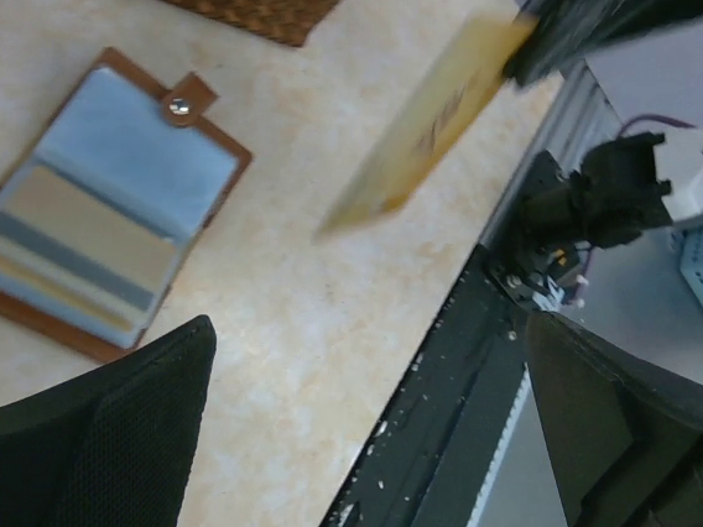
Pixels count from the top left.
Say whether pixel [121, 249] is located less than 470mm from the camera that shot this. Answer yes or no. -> yes
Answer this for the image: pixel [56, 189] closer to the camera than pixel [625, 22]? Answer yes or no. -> no
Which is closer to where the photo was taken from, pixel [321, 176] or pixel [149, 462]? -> pixel [149, 462]
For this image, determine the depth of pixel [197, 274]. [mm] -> 344
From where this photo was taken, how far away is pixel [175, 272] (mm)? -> 331
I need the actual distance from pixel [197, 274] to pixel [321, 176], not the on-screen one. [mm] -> 129
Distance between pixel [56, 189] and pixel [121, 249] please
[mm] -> 45
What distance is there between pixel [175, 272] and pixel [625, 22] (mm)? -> 269
